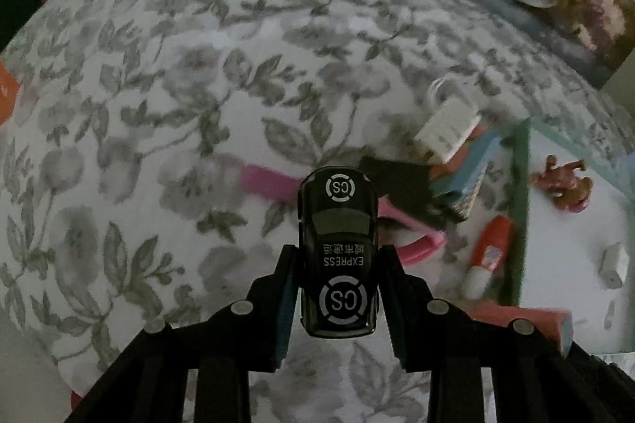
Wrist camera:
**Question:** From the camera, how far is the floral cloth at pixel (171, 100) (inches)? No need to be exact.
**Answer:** 9in

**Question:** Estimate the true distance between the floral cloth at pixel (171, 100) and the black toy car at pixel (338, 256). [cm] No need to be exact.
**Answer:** 22cm

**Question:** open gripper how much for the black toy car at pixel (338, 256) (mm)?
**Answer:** 29mm

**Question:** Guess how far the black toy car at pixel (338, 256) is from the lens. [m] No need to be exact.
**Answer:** 0.10m

